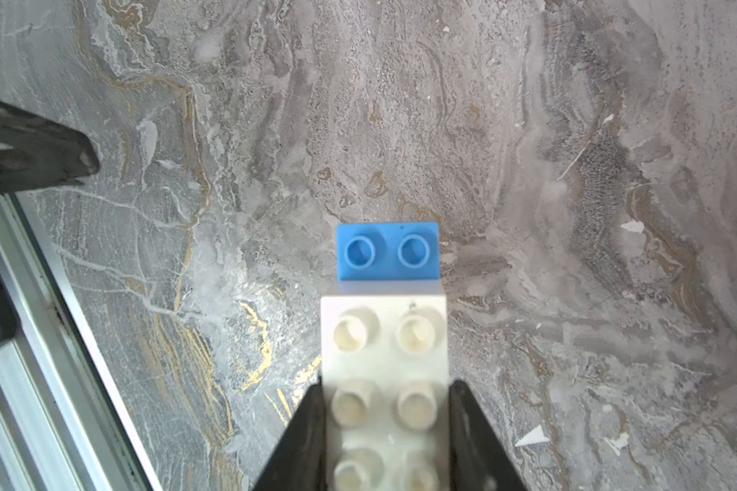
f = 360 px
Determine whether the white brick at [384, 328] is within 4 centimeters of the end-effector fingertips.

yes

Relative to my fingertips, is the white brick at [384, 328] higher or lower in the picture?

higher

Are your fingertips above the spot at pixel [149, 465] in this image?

yes

